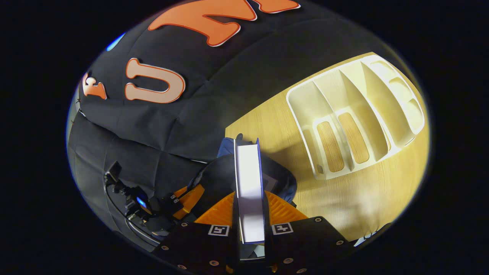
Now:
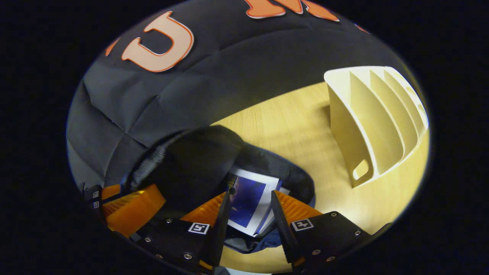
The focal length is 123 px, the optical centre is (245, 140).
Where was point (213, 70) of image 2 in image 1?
[211, 93]
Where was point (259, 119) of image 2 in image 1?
[260, 121]
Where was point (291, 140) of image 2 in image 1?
[282, 138]
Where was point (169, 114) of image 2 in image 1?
[191, 128]
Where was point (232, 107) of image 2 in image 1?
[238, 112]
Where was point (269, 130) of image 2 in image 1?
[267, 130]
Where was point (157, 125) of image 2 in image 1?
[185, 137]
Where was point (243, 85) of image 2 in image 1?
[239, 97]
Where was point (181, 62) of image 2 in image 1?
[184, 93]
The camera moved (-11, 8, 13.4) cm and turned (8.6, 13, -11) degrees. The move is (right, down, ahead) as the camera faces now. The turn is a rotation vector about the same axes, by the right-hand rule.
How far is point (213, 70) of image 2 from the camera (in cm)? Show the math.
Same point in image 1: (211, 93)
Lens distortion: too large to triangulate
Depth by eye ≈ 35.3 cm
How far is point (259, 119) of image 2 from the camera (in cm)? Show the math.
Same point in image 1: (260, 121)
Lens distortion: small
With the camera's turn undone = (260, 121) rotated by (-8.6, -13, 11) degrees = (234, 140)
Parallax in x = 234 - 259 = -25 px
Pixels from centre = 234 - 245 = -11 px
Depth = (focal length · move right - pixels from centre · move ahead) / parallax = (123 · (-11) - (-11) · 13.4) / (-25) = (-1353 - (-147.4)) / (-25) = -1205.6 / (-25) = 48.2 cm
